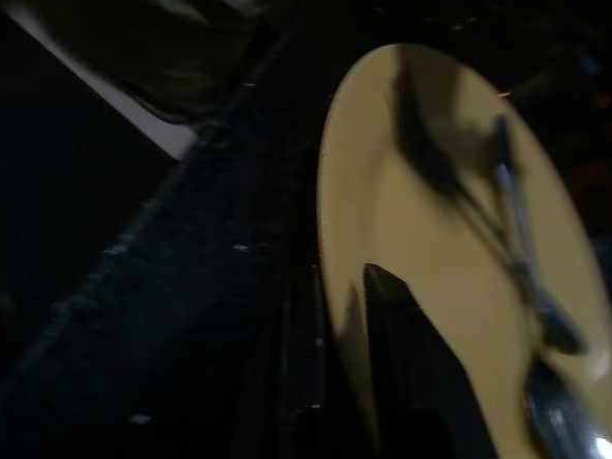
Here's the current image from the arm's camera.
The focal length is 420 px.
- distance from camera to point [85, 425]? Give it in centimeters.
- 9 cm.
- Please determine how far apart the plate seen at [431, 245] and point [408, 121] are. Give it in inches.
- 2 in.
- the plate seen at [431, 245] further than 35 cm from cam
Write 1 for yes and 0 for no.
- 0
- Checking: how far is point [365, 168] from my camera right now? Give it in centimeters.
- 14 cm.
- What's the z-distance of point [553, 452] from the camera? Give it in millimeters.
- 154 mm.
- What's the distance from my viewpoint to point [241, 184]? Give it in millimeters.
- 131 mm.
